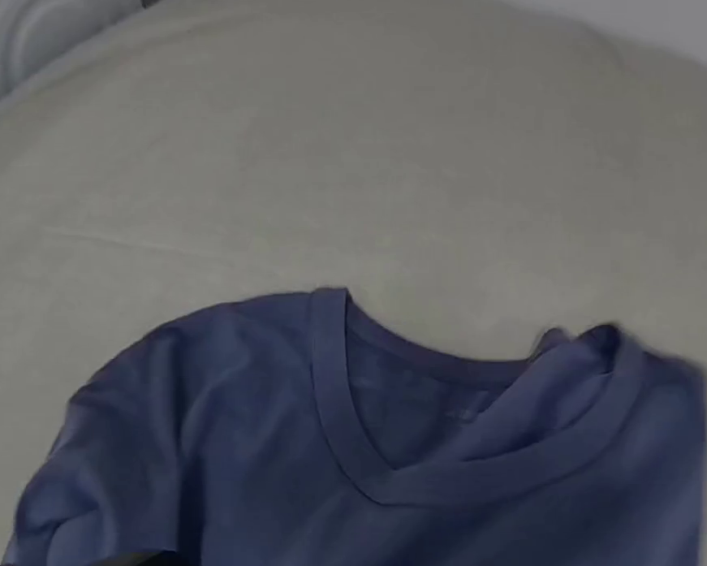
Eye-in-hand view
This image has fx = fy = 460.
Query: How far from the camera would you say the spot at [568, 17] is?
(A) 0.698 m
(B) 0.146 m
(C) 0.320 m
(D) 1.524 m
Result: (A)
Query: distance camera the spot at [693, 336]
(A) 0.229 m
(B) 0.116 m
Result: (A)
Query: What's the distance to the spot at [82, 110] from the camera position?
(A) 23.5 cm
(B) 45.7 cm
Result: (B)
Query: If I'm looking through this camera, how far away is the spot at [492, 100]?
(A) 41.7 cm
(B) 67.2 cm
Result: (A)
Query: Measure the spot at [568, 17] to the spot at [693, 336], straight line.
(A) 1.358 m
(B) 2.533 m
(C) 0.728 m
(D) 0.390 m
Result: (C)
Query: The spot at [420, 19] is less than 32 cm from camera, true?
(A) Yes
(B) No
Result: (B)
